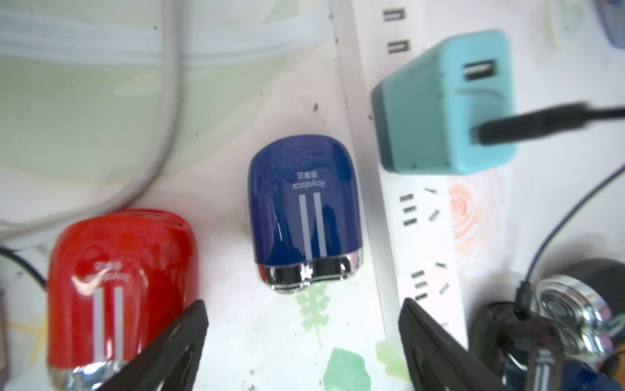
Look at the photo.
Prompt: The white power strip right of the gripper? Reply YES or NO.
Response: YES

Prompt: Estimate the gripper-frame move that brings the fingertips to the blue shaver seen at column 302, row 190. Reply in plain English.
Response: 0.1 cm left, 4.2 cm up and 2.8 cm forward.

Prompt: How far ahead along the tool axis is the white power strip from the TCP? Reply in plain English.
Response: 7.0 cm in the pointing direction.

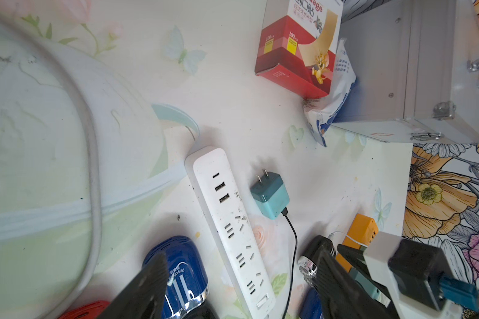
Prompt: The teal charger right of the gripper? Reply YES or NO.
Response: YES

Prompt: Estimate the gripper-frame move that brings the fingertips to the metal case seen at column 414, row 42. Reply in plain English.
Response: 21.1 cm right, 8.4 cm up and 22.0 cm forward.

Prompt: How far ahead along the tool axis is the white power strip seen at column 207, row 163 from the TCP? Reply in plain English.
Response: 12.2 cm in the pointing direction.

